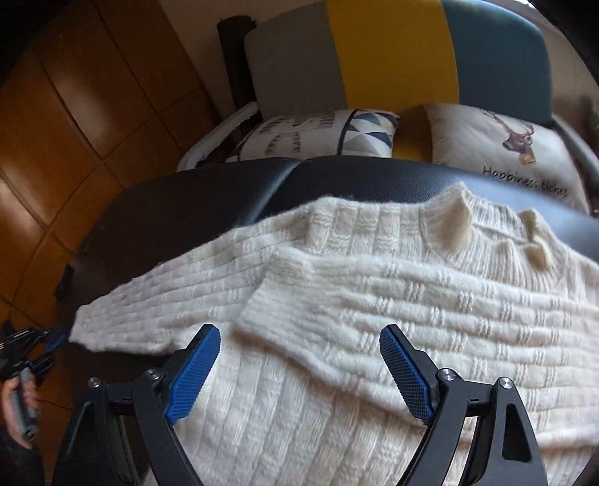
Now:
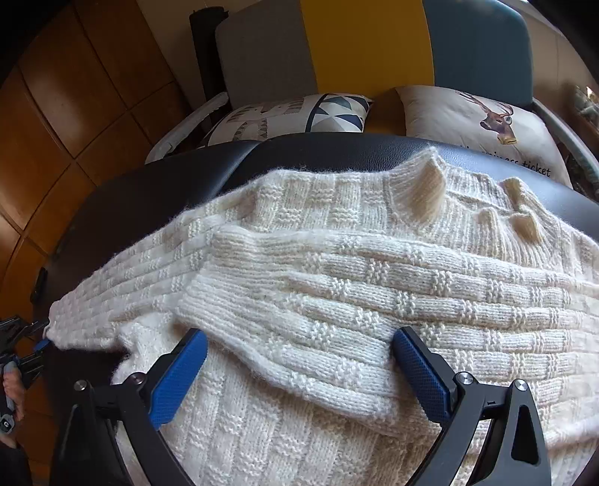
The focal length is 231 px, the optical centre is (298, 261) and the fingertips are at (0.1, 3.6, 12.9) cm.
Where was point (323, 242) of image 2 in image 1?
[370, 267]
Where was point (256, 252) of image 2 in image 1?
[313, 273]
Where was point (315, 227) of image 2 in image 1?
[362, 253]
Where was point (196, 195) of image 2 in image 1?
[239, 210]
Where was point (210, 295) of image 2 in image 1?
[272, 309]
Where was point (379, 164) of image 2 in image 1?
[413, 193]
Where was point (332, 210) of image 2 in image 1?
[376, 238]
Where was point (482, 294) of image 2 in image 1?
[497, 314]
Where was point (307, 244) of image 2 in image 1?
[358, 268]
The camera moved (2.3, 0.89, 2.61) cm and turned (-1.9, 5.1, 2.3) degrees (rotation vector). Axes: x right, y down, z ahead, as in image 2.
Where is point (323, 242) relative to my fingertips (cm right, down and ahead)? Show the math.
Same point in image 1: (370, 267)
Lens distortion: too large to triangulate
Depth ≈ 13.7 cm
Right of the camera = (x - centre x) * depth / focal length = (323 - 298) * 13.7 / 231 = 1.5 cm
Down from the camera = (y - centre y) * depth / focal length = (242 - 261) * 13.7 / 231 = -1.1 cm
From the fingertips = (right, down, depth) - fingertips = (1.5, -1.1, 13.7) - (0.1, 3.6, 12.9) = (1.4, -4.7, 0.8) cm
If I closed now, would that point be between the fingertips? no
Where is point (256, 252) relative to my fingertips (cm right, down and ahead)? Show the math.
Same point in image 1: (313, 273)
Lens distortion: small
With the camera's turn undone = (313, 273) rotated by (1.9, -5.1, -2.3) degrees = (293, 265)
Shift in x = 293 - 256 = 37 px
Pixels from centre = 293 - 298 = -5 px
Depth = (focal length * move right - pixels from centre * move ahead) / shift = (231 * 2.3 - (-5) * 2.61) / 37 = (531.3 - (-13.05)) / 37 = 544.35 / 37 = 14.7 cm
Right of the camera = (x - centre x) * depth / focal length = (256 - 298) * 14.7 / 231 = -2.7 cm
Down from the camera = (y - centre y) * depth / focal length = (252 - 261) * 14.7 / 231 = -0.6 cm
From the fingertips = (right, down, depth) - fingertips = (-2.7, -0.6, 14.7) - (0.1, 3.6, 12.9) = (-2.8, -4.2, 1.8) cm
If I closed now, would that point be between the fingertips? no
